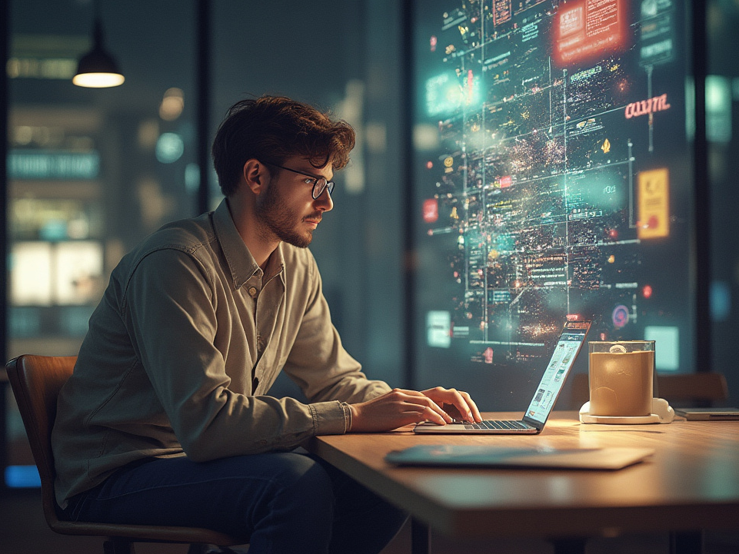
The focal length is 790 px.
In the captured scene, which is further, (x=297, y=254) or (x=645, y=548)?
(x=645, y=548)

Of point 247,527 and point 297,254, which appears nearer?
point 247,527

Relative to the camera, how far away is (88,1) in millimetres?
4505

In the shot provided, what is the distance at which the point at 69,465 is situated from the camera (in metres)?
1.56

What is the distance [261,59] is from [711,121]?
2.56 m

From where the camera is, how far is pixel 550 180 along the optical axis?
219 cm

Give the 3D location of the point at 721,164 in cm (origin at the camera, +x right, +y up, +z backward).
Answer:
(130, 41, -292)

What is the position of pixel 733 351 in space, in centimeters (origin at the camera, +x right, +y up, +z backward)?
(134, -28, -293)

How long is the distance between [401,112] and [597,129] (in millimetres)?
2310

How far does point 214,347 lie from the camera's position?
58.3 inches

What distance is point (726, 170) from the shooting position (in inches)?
115

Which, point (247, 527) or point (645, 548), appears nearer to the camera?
point (247, 527)

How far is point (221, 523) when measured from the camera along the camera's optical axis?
1.43 metres

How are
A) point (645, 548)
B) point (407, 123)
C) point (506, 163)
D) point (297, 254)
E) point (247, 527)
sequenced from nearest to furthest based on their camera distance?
point (247, 527) → point (297, 254) → point (506, 163) → point (645, 548) → point (407, 123)

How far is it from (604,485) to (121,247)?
155 inches

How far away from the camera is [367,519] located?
175 cm

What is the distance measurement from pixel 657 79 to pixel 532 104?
0.39 meters

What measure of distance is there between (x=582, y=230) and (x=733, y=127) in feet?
3.92

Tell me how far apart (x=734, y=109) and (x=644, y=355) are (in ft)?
5.53

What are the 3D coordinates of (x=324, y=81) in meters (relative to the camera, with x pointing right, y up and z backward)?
(-0.26, 1.12, -4.56)

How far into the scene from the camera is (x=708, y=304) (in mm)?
2904

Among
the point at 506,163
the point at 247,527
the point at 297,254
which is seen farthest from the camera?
the point at 506,163

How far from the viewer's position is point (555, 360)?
1631mm
